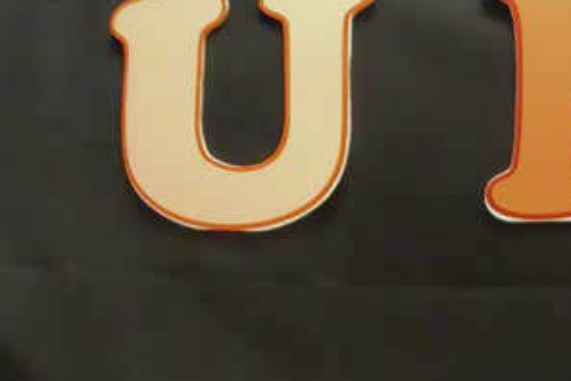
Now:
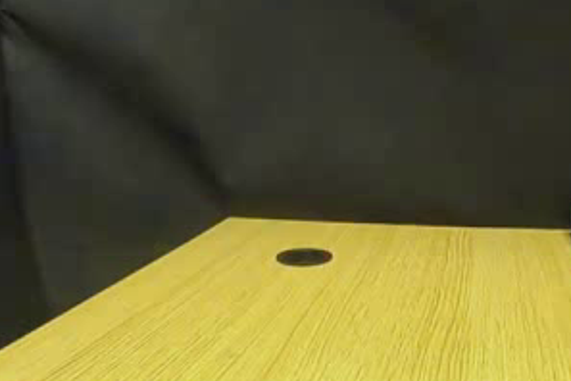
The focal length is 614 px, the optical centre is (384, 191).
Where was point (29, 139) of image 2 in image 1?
out of view
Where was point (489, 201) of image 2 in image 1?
out of view
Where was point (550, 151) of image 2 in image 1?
out of view
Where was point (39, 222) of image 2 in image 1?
out of view
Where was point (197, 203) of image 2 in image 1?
out of view
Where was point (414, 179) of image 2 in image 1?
out of view
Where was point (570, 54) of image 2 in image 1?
[399, 363]
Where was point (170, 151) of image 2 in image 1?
out of view
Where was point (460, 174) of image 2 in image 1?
out of view
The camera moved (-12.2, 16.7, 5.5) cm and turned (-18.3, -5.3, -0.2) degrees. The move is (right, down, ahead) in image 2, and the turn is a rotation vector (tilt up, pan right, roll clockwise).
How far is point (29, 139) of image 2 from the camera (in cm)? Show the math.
Same point in image 1: out of view, so can't triangulate
Depth by eye: about 65.0 cm
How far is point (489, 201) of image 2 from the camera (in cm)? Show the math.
Same point in image 1: out of view, so can't triangulate
Depth by eye: about 72.3 cm
